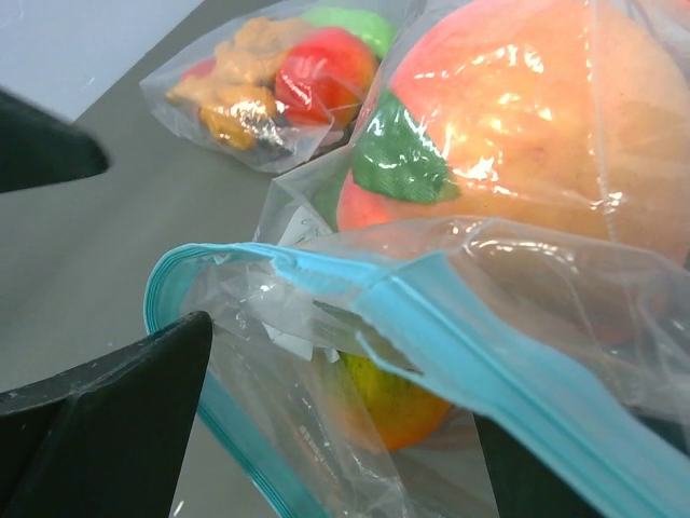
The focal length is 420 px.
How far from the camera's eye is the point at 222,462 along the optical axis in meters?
0.230

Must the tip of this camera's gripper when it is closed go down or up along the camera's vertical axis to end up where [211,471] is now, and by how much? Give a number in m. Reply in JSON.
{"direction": "down", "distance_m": 0.094}

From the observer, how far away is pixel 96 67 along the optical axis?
0.636m

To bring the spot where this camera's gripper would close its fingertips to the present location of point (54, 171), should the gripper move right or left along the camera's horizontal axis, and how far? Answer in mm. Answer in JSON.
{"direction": "left", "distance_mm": 93}

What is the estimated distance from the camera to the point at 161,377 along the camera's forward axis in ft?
0.349

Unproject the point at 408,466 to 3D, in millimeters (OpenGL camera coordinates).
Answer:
(29, -94, -193)

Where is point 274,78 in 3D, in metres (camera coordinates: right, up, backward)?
(-0.056, 0.145, -0.332)

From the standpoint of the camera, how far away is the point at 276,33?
1.148 feet

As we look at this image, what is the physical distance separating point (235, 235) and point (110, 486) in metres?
0.254

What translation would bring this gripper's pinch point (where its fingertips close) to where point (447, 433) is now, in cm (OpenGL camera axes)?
(5.1, -5.9, -4.5)

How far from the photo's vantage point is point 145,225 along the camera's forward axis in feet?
1.254

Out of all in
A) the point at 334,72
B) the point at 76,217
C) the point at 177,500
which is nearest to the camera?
the point at 177,500

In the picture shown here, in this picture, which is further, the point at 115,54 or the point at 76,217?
the point at 115,54

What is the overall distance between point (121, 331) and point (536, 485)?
1.018ft

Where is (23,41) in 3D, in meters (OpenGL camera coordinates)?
(-0.438, 0.300, -0.569)

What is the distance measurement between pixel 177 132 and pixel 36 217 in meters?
0.212

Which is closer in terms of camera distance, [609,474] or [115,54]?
[609,474]

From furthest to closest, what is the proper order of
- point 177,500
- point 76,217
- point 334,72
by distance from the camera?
1. point 76,217
2. point 334,72
3. point 177,500

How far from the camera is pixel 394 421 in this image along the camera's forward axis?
0.165m

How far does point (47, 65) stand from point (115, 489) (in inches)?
28.05

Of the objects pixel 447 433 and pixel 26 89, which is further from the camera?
pixel 26 89

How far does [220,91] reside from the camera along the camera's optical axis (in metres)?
0.339

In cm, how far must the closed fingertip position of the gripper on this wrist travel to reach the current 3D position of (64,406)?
9.0

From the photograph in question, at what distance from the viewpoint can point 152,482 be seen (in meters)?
0.103

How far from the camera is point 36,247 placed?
0.439m

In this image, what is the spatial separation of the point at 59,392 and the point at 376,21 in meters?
0.348

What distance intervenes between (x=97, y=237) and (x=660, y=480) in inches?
17.61
